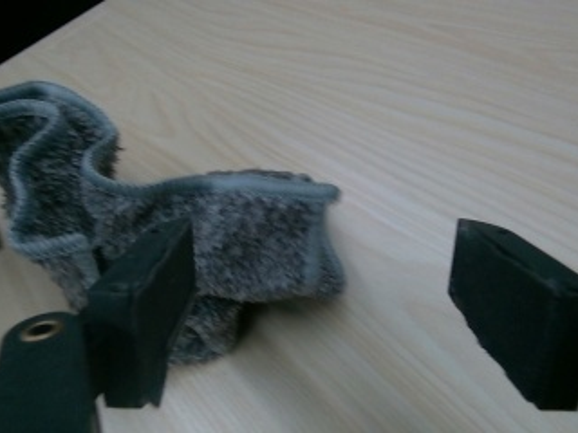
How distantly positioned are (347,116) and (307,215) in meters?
0.125

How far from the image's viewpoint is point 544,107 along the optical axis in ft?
0.732

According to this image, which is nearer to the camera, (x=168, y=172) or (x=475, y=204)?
(x=475, y=204)

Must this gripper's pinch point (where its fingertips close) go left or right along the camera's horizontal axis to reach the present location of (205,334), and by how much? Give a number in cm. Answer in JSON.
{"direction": "left", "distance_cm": 4.6}

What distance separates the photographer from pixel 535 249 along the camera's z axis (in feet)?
0.257

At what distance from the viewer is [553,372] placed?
68mm

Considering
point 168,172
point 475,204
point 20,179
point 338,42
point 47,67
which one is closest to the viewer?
point 20,179

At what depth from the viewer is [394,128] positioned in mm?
240

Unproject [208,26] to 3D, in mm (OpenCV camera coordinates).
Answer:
(-76, -180, 370)

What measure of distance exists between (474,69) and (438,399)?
0.675 feet

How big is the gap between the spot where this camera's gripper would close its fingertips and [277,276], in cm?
5.2

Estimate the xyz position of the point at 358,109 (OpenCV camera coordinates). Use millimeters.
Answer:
(46, -70, 257)

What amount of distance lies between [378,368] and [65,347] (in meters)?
0.134

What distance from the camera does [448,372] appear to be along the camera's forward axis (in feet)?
0.516

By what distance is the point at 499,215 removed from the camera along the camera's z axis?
19.1 cm

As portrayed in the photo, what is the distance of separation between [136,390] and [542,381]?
0.072 metres

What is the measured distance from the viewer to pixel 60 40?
17.05 inches

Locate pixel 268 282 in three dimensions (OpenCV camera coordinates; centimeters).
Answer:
(-0.8, 2.7, 15.9)

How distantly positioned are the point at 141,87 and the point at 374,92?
20.0cm

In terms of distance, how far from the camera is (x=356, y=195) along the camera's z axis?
0.715 feet

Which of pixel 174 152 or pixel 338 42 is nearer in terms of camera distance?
pixel 174 152

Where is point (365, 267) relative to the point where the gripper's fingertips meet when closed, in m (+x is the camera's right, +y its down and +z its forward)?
(0.029, 0.019, 0.079)

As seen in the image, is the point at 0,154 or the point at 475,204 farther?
the point at 475,204

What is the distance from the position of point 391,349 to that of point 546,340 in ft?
0.349

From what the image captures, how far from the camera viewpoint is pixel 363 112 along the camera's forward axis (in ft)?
0.835

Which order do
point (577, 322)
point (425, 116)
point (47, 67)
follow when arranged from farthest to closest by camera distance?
point (47, 67) → point (425, 116) → point (577, 322)

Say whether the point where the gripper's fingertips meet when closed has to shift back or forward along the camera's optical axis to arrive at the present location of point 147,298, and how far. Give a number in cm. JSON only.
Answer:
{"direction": "back", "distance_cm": 4.3}
